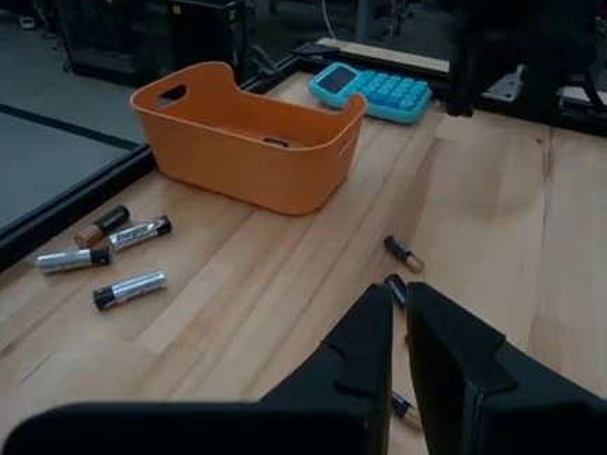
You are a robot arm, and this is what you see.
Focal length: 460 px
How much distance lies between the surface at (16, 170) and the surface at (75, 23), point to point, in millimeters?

1096 millimeters

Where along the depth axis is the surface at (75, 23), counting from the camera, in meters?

2.662 meters

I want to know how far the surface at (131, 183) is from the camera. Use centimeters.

46.6 centimeters

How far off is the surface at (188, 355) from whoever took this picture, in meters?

0.309 meters

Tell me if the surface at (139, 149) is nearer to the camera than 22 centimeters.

no

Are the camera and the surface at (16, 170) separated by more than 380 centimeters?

no

